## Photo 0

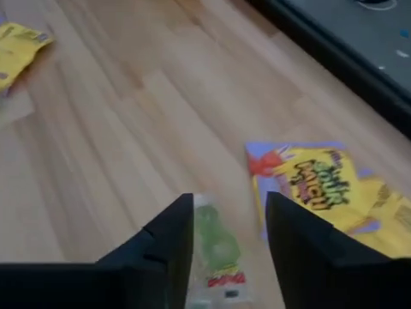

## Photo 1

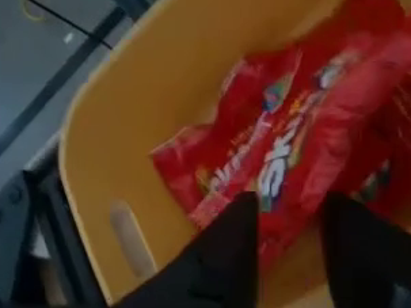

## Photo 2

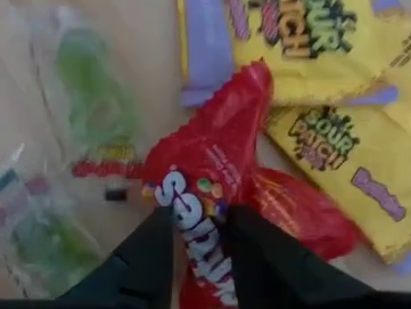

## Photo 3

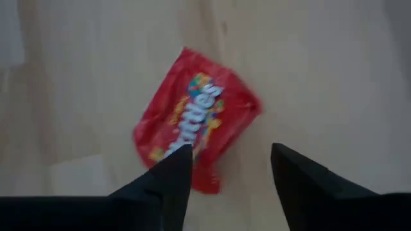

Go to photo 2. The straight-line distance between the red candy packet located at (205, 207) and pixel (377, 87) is 8.3 cm.
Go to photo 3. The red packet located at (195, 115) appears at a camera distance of 12.8 cm.
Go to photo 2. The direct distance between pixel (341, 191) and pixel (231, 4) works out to 7.9 cm.
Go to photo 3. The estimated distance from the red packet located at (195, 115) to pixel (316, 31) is 9.5 cm.
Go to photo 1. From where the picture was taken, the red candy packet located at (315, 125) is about 12.1 cm away.
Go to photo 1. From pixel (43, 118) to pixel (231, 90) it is 159.1 cm.
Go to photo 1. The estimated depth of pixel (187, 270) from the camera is 6.8 cm.
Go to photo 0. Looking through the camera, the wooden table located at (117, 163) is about 22.1 cm away.
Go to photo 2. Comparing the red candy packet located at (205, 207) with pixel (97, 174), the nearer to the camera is the red candy packet located at (205, 207).
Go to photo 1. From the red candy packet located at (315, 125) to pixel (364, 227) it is 4.5 cm.
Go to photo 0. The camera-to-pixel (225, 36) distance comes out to 29.2 cm.
